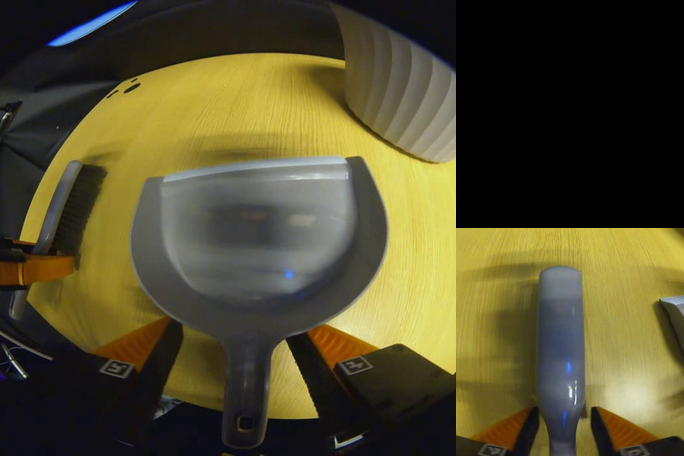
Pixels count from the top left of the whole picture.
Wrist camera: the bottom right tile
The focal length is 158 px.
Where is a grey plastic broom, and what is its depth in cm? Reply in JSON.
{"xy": [560, 341], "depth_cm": 11.2}
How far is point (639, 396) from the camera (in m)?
0.15
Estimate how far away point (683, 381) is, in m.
0.16
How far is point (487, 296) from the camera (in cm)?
16.7
